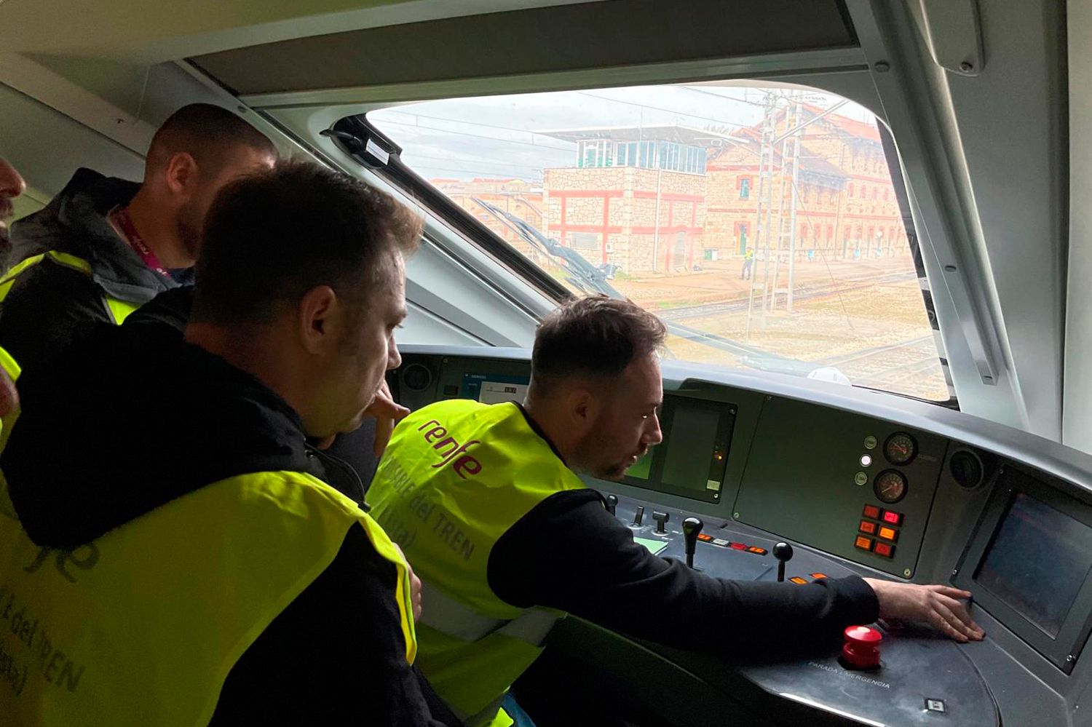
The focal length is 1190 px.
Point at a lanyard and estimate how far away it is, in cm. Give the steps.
Location: (137, 241)
Opposite edges: (115, 211), (164, 276)
Span in the image = sqrt((164 - 115)^2 + (276 - 211)^2) = 81 px
True span: about 16.2 cm
Depth = focal length * true span / span in the image = 1190 * 16.2 / 81 = 238.0 cm
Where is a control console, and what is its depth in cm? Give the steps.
Location: (831, 677)
Opposite edges: (608, 506), (995, 726)
Span in the image = sqrt((995 - 608)^2 + (726 - 506)^2) = 445 px
True span: about 68.3 cm
Depth = focal length * true span / span in the image = 1190 * 68.3 / 445 = 182.6 cm
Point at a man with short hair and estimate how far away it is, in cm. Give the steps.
Location: (565, 532)
Opposite edges: (381, 462), (980, 637)
Span in the image = sqrt((980 - 381)^2 + (637 - 462)^2) = 624 px
True span: about 98.6 cm
Depth = focal length * true span / span in the image = 1190 * 98.6 / 624 = 188.0 cm
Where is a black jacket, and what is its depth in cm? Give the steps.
Location: (661, 586)
Opposite edges: (493, 547), (871, 622)
Span in the image = sqrt((871 - 493)^2 + (622 - 547)^2) = 385 px
True span: about 57.9 cm
Depth = focal length * true span / span in the image = 1190 * 57.9 / 385 = 179.0 cm
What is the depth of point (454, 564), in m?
1.827
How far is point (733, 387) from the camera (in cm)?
253.5
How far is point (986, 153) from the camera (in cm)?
184.3
